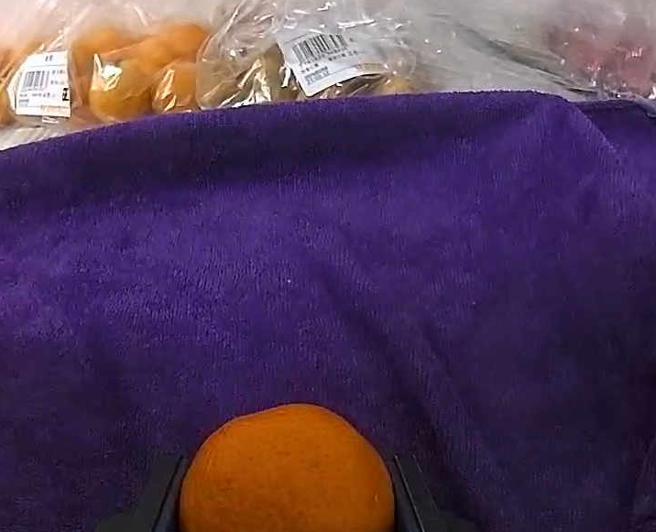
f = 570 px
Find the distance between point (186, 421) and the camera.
That's 142 mm.
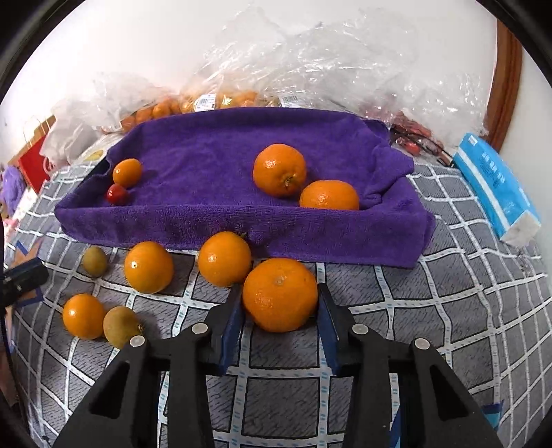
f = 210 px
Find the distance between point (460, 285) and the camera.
That's 114 mm.
